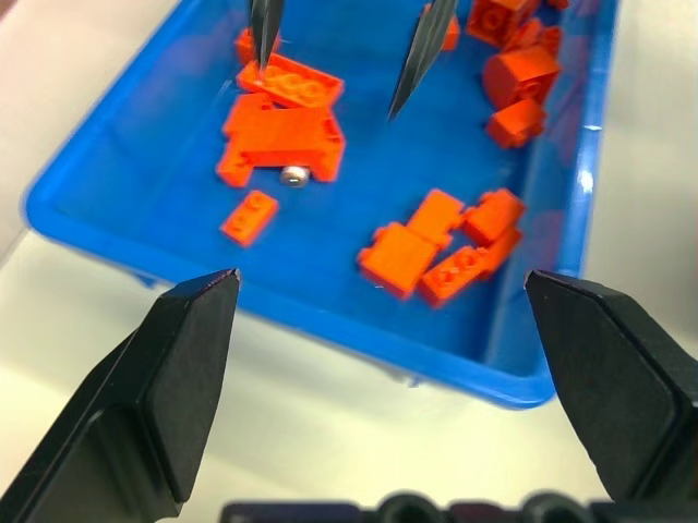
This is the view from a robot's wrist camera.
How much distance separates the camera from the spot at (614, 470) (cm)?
Around 7.1 centimeters

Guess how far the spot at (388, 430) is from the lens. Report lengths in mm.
Around 198 millimeters

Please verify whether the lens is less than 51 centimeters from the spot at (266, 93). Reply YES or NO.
YES

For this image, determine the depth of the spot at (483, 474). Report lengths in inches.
Around 7.5 inches

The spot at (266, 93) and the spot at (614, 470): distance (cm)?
Around 25.4 centimeters

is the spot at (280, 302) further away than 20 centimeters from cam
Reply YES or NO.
NO

